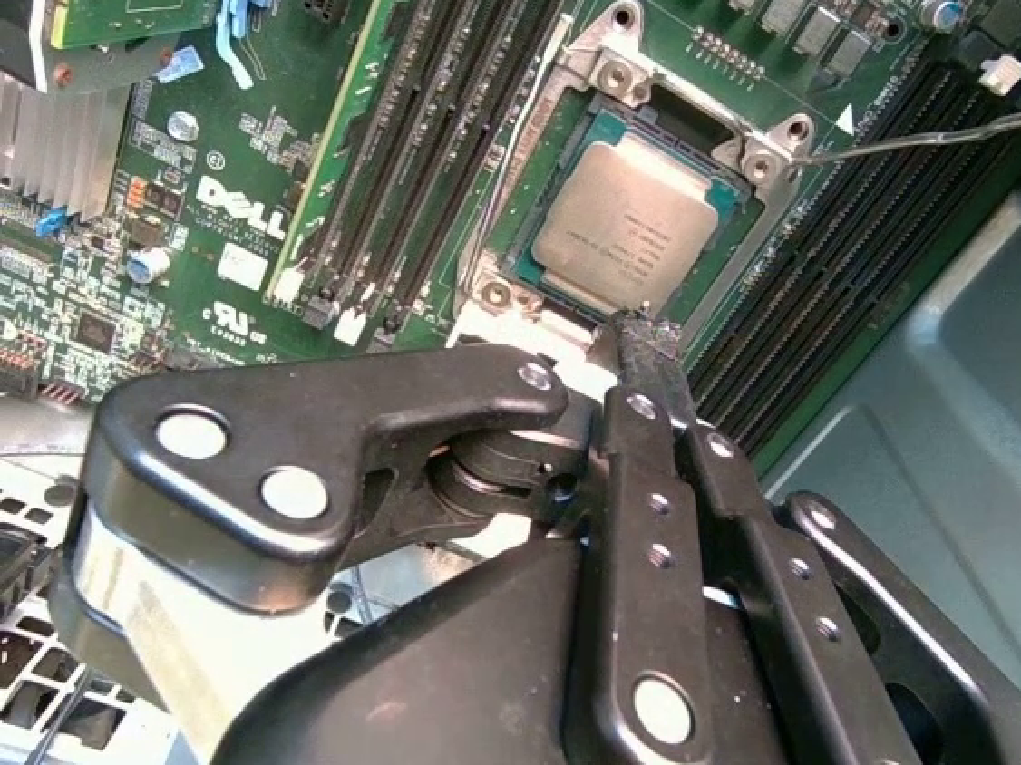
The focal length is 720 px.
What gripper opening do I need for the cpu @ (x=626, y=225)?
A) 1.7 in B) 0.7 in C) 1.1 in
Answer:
A
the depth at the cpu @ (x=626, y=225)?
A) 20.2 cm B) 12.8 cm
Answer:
A
